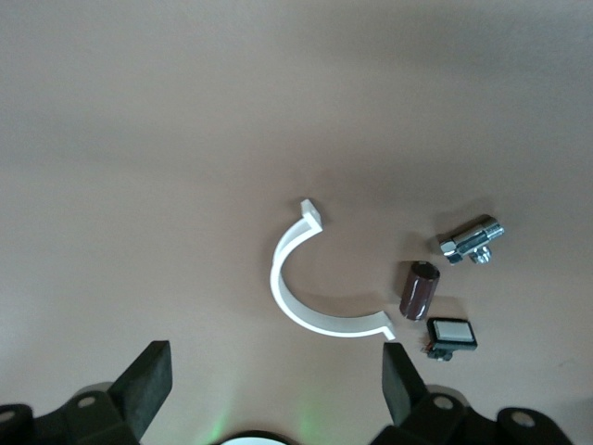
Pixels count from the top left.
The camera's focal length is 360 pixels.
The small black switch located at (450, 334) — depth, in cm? Around 41.0 cm.
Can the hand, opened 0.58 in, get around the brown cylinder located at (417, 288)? No
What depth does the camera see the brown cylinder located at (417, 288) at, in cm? Roughly 36.8 cm from the viewpoint.
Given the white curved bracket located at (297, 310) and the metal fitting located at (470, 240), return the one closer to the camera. The metal fitting.
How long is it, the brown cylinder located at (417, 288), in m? Best guess, 0.067 m.
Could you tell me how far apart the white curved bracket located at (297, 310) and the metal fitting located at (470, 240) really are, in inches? They're about 7.7 in apart.
